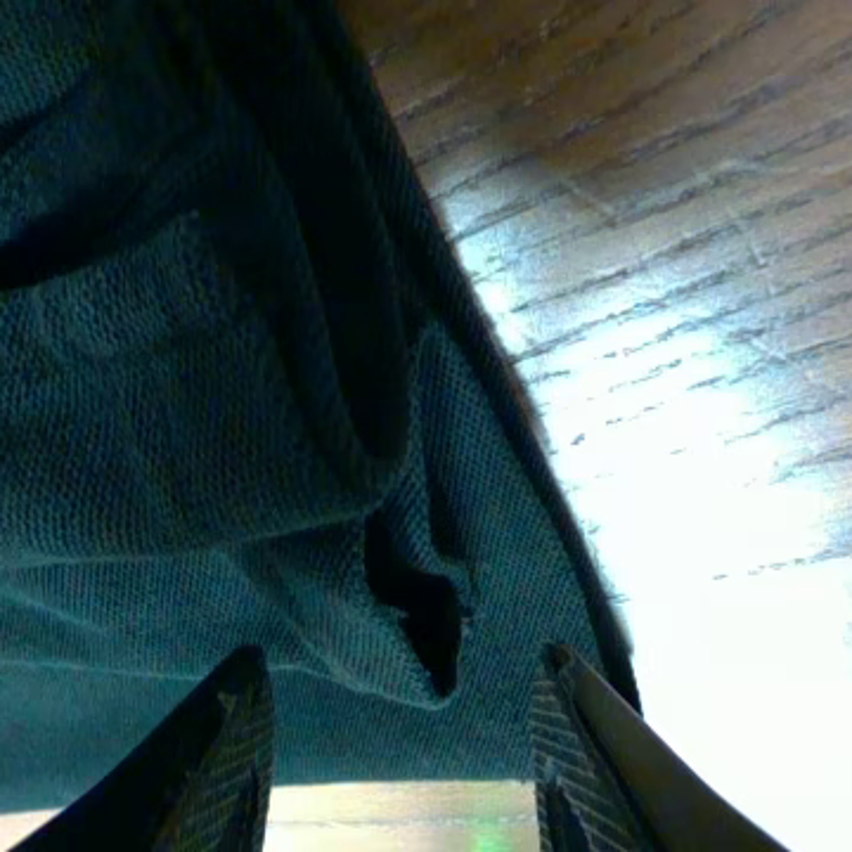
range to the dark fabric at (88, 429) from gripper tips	4.9 centimeters
